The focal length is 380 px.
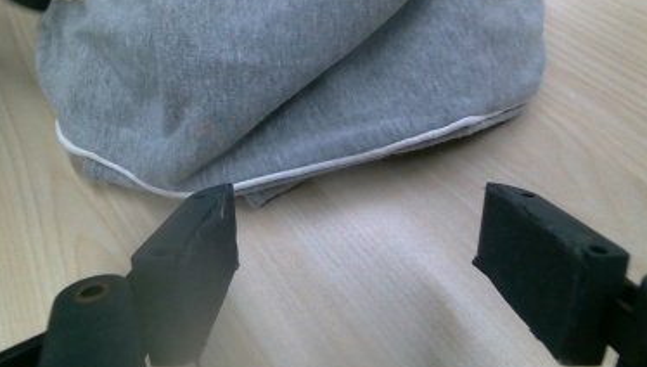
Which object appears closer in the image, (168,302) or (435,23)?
(168,302)

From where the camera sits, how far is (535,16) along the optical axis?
16.1cm

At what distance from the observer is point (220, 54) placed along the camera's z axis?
0.428 feet

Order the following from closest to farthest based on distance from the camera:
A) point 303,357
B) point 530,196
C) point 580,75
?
point 530,196, point 303,357, point 580,75

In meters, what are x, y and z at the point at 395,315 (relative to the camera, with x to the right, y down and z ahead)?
(0.025, 0.046, 0.130)

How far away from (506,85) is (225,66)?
0.108 m

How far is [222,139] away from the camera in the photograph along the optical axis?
141 mm

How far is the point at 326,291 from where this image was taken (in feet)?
0.445

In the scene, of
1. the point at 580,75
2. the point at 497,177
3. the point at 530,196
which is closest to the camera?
the point at 530,196

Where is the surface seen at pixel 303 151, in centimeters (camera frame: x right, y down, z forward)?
(-0.8, -1.2, 14.3)

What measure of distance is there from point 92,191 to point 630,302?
0.187 metres

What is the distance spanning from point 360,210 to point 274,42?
7.1cm

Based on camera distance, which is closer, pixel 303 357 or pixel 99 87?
pixel 303 357

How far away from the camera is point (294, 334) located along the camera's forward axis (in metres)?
0.129

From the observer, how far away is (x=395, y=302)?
132 mm

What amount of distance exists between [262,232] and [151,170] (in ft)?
0.164

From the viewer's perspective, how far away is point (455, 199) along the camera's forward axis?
0.150 m

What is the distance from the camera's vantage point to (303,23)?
130mm

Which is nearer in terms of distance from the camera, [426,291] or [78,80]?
[426,291]

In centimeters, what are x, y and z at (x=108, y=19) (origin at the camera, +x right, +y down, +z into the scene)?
(-8.3, -6.3, 14.3)

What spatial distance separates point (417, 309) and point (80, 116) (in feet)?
0.510

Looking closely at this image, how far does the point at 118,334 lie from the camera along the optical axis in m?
0.049

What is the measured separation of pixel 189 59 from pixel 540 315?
129 millimetres
